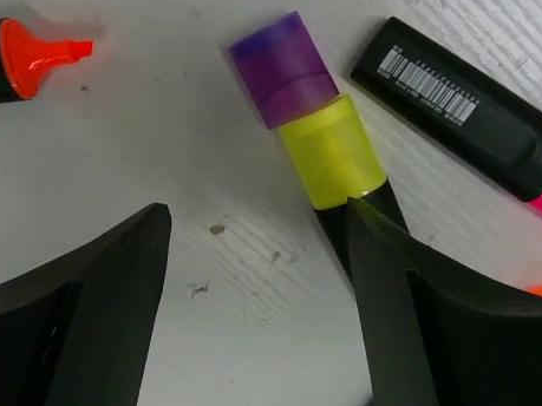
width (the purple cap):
1.0 in
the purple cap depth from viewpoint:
5.7 in
